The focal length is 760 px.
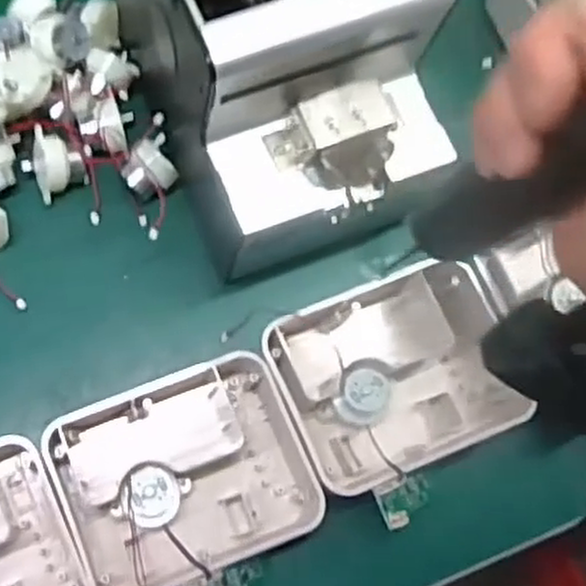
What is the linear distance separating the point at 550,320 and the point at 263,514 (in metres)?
0.20

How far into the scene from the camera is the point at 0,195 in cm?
43.8

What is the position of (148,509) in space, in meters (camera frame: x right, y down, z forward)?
(-0.075, 0.111, 0.381)

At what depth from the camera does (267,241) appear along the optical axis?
0.41 meters

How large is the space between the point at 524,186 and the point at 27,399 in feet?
0.93

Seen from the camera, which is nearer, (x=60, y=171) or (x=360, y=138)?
(x=360, y=138)

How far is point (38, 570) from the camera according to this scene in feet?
1.27

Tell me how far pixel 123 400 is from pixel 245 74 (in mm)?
175

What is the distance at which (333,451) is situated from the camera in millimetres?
440

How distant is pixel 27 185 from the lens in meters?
0.45

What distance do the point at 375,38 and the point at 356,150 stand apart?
5.3cm

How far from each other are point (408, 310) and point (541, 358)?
6.69 inches

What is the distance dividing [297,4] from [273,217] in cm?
10.2

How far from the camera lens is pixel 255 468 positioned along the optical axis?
0.43m

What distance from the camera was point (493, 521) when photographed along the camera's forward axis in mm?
447

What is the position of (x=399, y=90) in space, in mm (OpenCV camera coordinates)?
(53, -108, 429)

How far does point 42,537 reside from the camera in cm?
39.3

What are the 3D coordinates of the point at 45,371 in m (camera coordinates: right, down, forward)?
(-0.146, 0.046, 0.429)

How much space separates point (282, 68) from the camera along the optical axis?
0.37m
